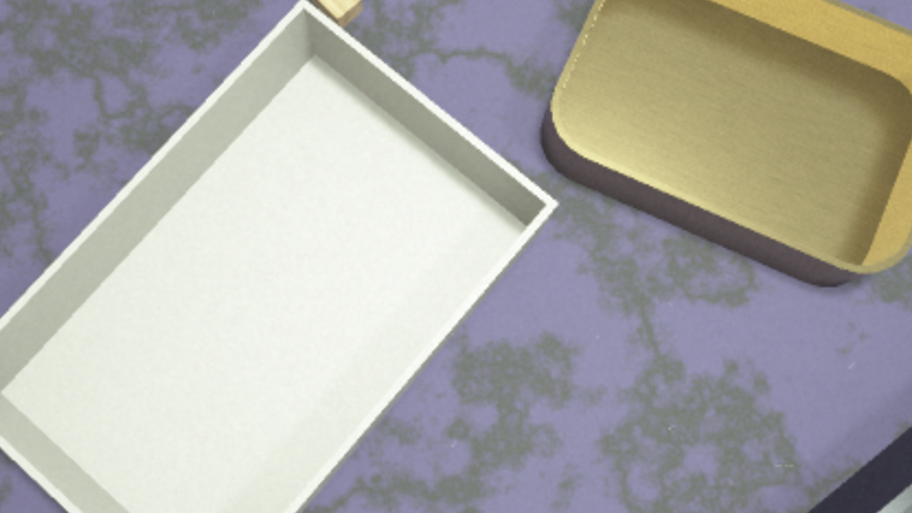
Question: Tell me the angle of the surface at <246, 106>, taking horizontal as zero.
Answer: 90 deg

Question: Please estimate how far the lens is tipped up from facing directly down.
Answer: 12 deg

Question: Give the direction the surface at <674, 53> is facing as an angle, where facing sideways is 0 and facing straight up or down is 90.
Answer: 90 deg

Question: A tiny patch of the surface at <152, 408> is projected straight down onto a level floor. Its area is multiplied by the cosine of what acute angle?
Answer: 0 deg

